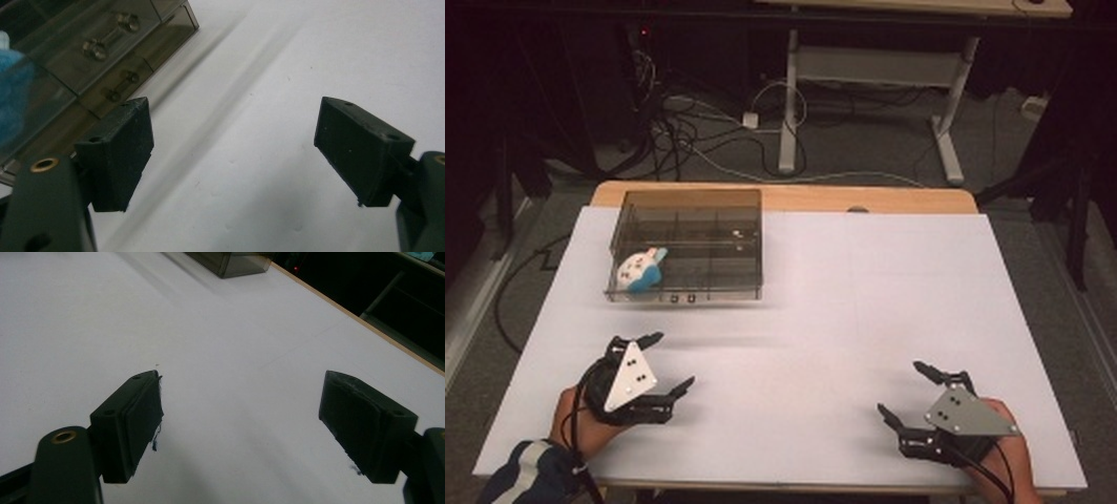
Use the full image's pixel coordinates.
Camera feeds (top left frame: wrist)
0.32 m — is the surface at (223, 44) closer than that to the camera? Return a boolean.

true

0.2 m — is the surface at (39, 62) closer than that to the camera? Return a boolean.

true

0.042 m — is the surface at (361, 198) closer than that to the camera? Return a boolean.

false

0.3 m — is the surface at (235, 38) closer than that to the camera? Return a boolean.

true

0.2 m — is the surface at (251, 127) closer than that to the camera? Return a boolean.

true

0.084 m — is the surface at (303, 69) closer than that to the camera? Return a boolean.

false

